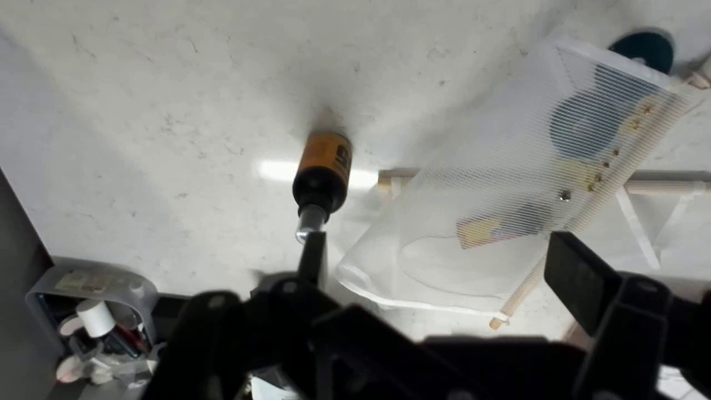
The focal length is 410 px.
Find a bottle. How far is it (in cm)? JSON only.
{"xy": [319, 188], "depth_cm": 34.1}
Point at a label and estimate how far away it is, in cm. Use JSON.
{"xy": [326, 150], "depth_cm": 36.8}
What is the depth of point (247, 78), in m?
0.373
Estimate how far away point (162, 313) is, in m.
0.569
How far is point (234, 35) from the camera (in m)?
0.349
